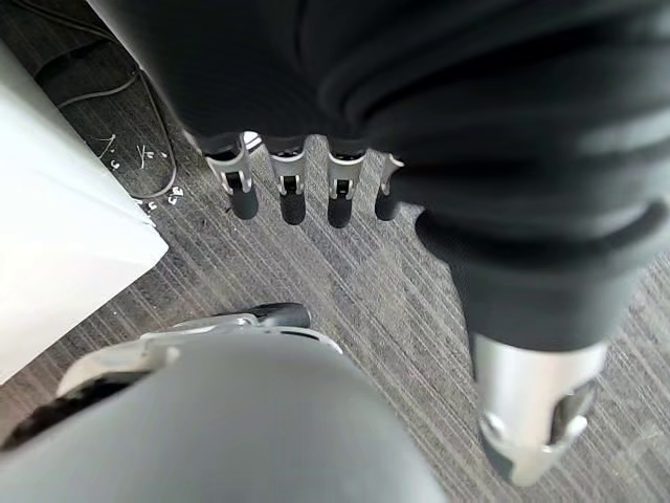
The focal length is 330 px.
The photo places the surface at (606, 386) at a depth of 67.3 cm.
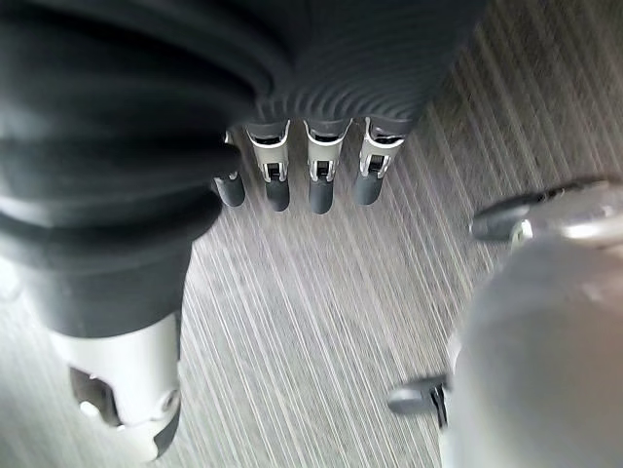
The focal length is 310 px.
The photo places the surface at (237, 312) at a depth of 74.8 cm.
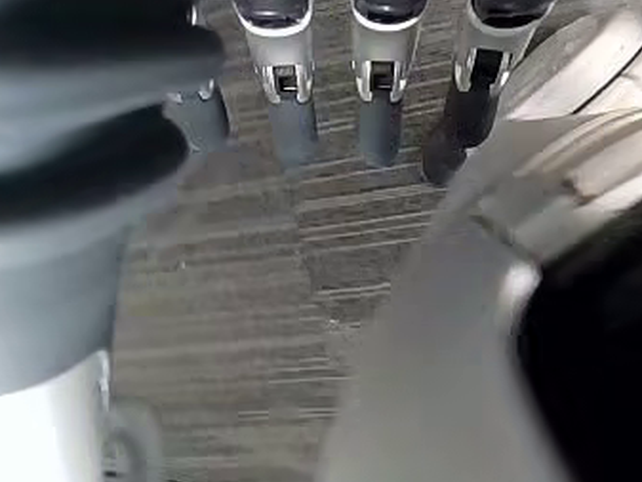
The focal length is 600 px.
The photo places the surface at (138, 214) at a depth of 6.7 cm.
